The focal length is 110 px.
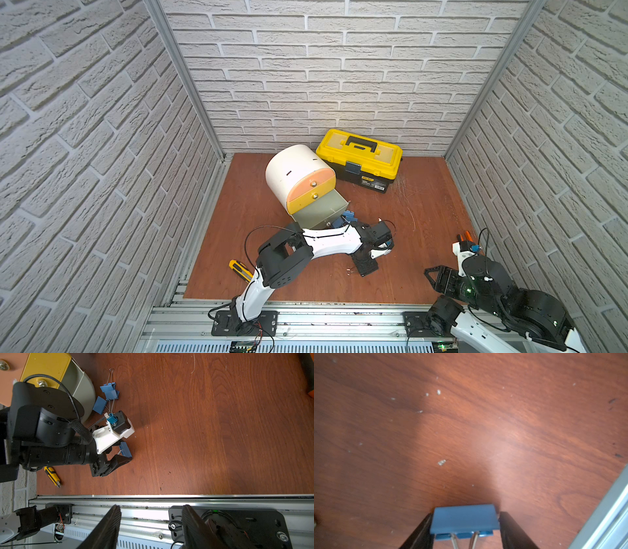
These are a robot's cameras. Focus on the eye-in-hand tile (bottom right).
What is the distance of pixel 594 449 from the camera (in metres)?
0.100

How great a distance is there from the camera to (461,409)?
0.082 metres

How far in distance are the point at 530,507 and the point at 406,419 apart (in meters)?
0.133

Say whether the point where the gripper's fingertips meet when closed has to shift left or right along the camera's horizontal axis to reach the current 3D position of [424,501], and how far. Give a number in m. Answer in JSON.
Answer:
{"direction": "left", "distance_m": 0.039}

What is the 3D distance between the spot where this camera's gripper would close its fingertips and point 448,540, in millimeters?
40

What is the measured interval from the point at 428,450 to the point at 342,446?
0.204ft

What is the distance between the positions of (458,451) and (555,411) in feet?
0.275

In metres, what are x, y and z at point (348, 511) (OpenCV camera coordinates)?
(-0.103, 0.046, 0.093)

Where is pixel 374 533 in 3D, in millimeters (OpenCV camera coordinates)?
(-87, 68, 100)

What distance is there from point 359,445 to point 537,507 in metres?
0.163

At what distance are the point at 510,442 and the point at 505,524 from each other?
59 millimetres

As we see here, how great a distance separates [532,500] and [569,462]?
0.155ft

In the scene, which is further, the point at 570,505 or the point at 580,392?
the point at 570,505

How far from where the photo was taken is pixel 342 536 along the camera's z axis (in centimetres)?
9.9

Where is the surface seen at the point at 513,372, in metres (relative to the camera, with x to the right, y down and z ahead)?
(0.032, -0.055, 0.079)

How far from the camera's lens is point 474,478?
96 millimetres

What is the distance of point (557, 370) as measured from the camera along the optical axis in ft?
0.268

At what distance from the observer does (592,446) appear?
9.9 centimetres

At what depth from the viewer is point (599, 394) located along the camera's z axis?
8.9cm

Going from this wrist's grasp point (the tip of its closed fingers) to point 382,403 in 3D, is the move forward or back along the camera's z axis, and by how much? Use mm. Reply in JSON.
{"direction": "back", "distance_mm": 19}

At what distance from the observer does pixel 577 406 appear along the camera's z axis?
0.089m

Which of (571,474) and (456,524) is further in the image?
(571,474)

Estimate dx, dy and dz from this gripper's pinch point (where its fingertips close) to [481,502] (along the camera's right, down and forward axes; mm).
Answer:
(11, -8, 7)

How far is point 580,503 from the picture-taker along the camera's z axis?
0.113m

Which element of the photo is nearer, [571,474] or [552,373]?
[552,373]
